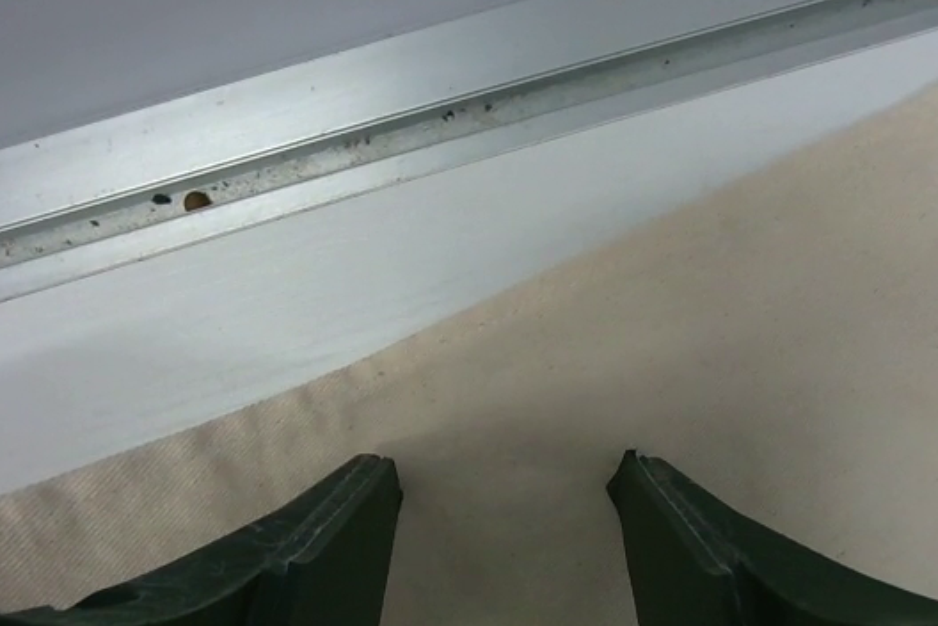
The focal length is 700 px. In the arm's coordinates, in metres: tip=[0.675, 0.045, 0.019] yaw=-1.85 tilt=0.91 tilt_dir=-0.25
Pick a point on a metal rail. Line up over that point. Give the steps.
Metal rail: at (476, 109)
Going straight down, the gripper lands at: (494, 460)
Gap right in the image ≈ -0.006 m
Gap up in the image ≈ 0.086 m
Image right, in the arm's axes = (cos(yaw), sin(yaw)) = (cos(-1.85), sin(-1.85)) = (-0.276, -0.961)
Image up, in the arm's axes = (-sin(yaw), cos(yaw)) = (0.961, -0.276)
Move = gap right · image right + gap up · image up = -0.006 · (-0.276, -0.961) + 0.086 · (0.961, -0.276) = (0.084, -0.018) m
Target = tip + move = (0.675, 0.045) + (0.084, -0.018) = (0.759, 0.027) m
Length of the move = √(0.084² + (-0.018)²) = 0.086 m
Lined up already (within 0.02 m)? 0.086 ≥ 0.02, so no
